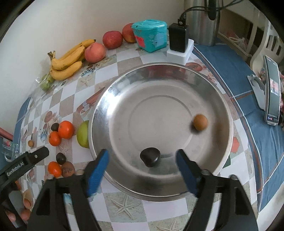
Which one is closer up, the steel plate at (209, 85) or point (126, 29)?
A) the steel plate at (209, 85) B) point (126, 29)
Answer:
A
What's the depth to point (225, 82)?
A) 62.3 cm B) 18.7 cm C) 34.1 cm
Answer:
B
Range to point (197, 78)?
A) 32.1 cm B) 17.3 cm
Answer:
B
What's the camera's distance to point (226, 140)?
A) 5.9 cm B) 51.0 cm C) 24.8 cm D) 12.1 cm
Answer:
D
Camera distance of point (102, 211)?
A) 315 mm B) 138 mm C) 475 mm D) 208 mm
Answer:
B
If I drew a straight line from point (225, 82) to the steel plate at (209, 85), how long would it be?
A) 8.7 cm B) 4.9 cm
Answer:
A
